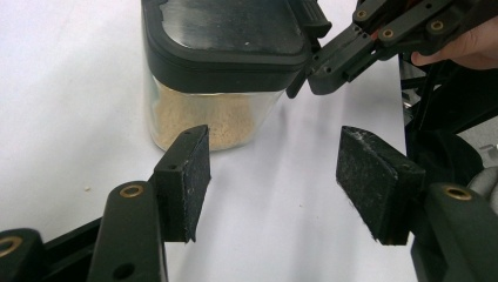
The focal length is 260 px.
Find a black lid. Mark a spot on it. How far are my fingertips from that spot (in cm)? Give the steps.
Where the fingertips would meet: pixel (271, 145), depth ≈ 11.2 cm
Black lid: pixel (227, 45), depth ≈ 10.8 cm
Ahead = object depth - fingertip depth = 10.8 - 11.2 = -0.4 cm
Right of the fingertips ≈ -1.9 cm
Down from the fingertips ≈ -4.3 cm
Distance = √(ahead² + right² + down²) = √((-0.4)² + (-1.9)² + (-4.3)²) = 4.7 cm
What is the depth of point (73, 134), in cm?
15.4
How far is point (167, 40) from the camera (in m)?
0.099
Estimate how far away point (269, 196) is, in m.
0.174
